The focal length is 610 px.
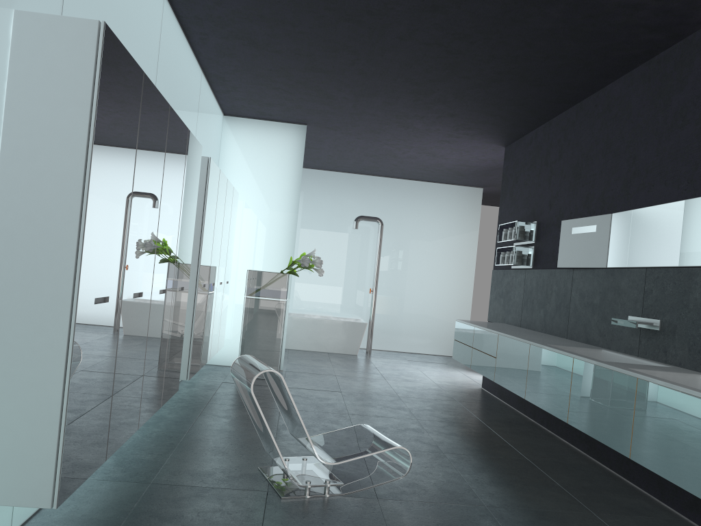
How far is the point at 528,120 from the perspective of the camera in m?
7.90

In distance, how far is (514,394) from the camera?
8.12m

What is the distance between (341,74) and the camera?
269 inches

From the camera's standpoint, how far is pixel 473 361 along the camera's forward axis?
7586mm

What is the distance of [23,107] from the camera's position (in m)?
2.71

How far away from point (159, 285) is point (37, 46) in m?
1.95

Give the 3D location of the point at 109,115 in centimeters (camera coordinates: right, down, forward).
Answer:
(-116, -77, 292)

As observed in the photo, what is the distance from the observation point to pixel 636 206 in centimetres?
557

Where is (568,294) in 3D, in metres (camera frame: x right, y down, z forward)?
(2.42, 0.20, 6.74)

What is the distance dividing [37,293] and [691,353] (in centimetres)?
440

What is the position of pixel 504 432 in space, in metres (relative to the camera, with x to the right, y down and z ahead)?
(1.68, 1.71, 6.65)

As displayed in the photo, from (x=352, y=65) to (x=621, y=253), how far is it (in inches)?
132

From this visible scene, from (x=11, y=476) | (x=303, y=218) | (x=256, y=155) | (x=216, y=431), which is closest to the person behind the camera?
(x=11, y=476)

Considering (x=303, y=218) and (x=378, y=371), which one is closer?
(x=378, y=371)

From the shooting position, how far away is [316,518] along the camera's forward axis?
12.5 feet

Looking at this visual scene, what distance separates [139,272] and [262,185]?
221 inches

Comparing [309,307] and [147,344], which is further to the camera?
[309,307]

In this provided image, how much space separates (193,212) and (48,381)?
2805mm

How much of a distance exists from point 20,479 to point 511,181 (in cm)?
781

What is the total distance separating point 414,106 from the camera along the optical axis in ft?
25.5

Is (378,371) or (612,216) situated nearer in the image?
(612,216)

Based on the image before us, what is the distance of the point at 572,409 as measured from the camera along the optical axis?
4.83m

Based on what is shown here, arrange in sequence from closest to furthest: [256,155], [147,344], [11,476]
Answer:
1. [11,476]
2. [147,344]
3. [256,155]
